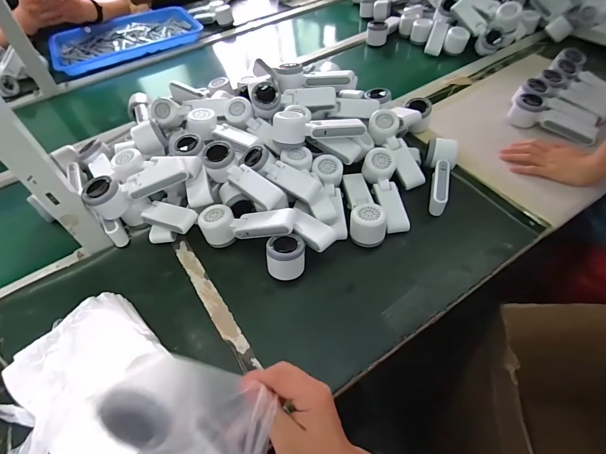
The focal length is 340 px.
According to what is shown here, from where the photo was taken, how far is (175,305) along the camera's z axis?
1.707ft

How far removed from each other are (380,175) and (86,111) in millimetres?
1214

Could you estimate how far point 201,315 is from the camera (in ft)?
1.671

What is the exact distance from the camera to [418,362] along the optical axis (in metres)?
0.680

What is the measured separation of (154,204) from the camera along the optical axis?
0.590 metres

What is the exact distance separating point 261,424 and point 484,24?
42.19 inches

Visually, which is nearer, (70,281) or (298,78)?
(70,281)

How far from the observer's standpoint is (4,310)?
1.668ft

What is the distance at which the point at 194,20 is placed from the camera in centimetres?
119.2

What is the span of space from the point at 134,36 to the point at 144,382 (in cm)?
126.5

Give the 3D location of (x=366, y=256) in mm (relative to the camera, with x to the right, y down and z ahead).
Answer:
(106, 51, 578)

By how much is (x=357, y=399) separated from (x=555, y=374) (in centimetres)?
56.0

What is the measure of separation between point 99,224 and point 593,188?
2.757 feet

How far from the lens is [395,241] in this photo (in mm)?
584

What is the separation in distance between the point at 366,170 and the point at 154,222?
39.1cm

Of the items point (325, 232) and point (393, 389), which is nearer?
point (325, 232)

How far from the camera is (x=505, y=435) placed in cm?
55.8

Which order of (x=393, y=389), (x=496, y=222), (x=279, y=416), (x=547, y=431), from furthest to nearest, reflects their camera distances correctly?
(x=547, y=431) > (x=393, y=389) > (x=496, y=222) > (x=279, y=416)

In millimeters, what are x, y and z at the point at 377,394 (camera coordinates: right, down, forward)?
(152, 345, 708)

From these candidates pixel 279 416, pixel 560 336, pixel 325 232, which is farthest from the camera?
pixel 560 336

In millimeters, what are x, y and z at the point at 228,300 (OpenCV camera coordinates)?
(-117, 115, 527)

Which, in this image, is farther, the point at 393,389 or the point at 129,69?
the point at 129,69

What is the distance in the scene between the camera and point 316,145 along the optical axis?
652mm
